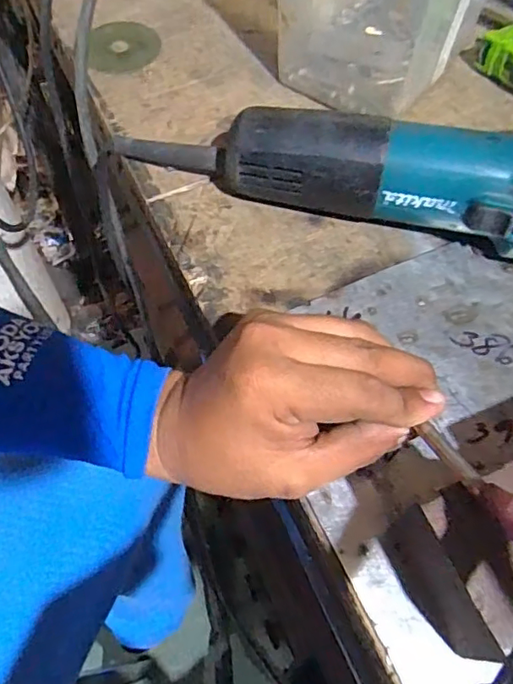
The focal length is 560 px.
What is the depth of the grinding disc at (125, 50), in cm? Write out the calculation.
Edge pixels: (89, 49), (161, 48)
True span ≈ 6.3 cm
Apparent span = √((161 - 89)² + (49 - 48)²) = 72 px
Distance = focal length · true span / apparent span = 560 · 6.3 / 72 = 49.0 cm
